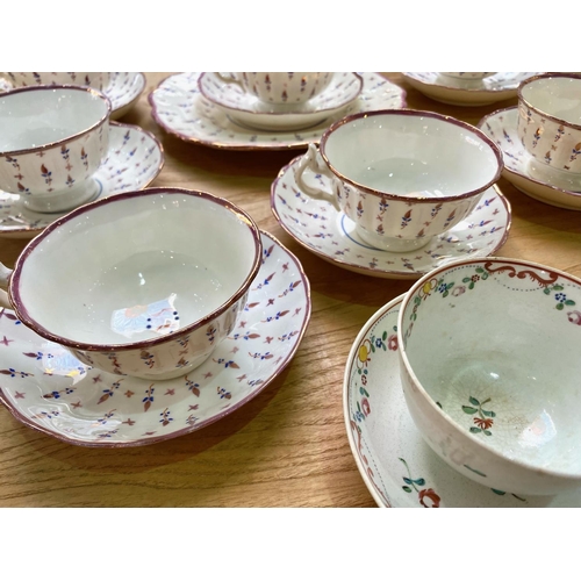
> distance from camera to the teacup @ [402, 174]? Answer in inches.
19.1 in
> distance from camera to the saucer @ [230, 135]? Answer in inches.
21.3 in
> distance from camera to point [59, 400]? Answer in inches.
14.5 in
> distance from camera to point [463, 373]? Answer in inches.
15.2 in
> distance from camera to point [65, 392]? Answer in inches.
14.7 in
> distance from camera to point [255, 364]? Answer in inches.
15.0 in
